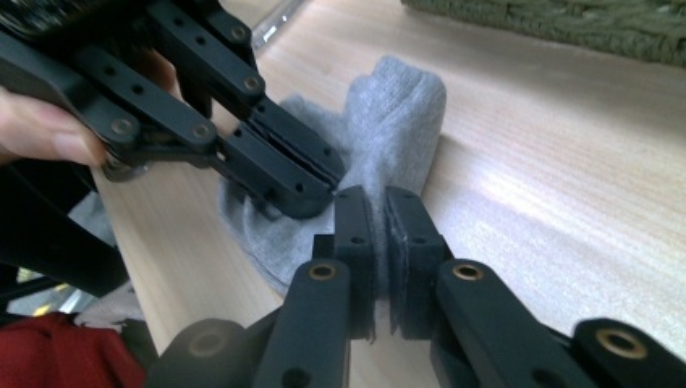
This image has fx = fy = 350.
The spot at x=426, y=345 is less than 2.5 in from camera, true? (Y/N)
N
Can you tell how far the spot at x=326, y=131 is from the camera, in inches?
Approximately 4.9 in.
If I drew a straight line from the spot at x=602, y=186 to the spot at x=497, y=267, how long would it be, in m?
~0.039 m
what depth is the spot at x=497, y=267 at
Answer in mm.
105 mm.
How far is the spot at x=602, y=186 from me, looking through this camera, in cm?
The spot at x=602, y=186 sits about 10.3 cm away.
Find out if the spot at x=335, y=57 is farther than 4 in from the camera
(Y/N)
Y
